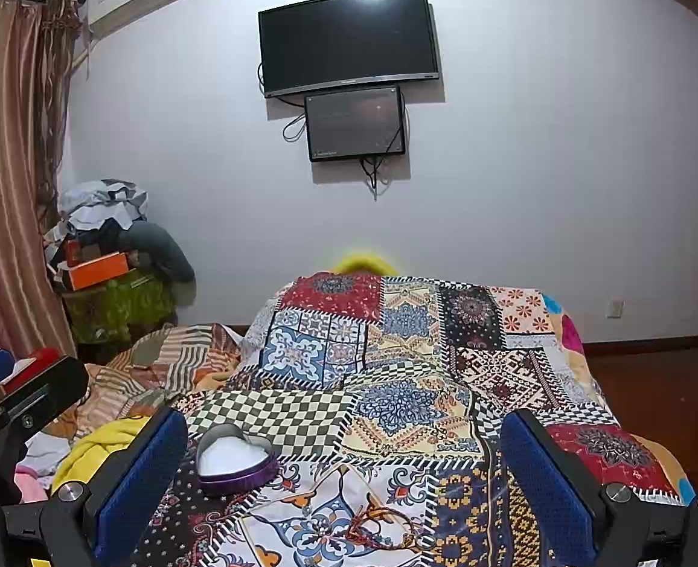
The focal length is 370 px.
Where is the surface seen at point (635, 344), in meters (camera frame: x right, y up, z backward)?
(1.511, -0.289, -1.518)

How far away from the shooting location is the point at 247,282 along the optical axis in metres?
1.777

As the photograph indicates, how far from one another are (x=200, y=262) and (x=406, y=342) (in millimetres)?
1349

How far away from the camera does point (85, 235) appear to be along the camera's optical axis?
1379 millimetres

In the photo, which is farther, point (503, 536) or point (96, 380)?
point (96, 380)

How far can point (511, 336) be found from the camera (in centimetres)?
77.5

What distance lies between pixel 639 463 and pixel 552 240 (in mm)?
1369

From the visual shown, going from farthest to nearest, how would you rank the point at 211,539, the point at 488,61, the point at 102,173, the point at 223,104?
the point at 102,173 > the point at 223,104 > the point at 488,61 > the point at 211,539

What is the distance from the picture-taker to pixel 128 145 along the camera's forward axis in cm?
164.6

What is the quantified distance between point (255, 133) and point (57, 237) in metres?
1.178

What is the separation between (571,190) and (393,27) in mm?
1008

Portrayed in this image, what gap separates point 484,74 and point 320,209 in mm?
931

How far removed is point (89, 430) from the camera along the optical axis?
0.674 metres

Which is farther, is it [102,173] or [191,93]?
[102,173]

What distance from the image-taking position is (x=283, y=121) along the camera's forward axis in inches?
59.38

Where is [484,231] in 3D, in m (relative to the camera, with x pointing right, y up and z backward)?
(0.578, 0.227, -1.515)

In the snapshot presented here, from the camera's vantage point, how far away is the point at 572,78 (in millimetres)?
1221

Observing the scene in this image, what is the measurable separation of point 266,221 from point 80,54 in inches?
67.53

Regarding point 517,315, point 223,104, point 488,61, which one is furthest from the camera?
point 223,104

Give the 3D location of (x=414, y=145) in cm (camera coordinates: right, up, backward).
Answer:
(27.0, 57.2, -145.3)

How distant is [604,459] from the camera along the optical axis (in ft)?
1.001

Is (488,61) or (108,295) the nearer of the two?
(488,61)

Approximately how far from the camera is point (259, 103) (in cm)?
149.7
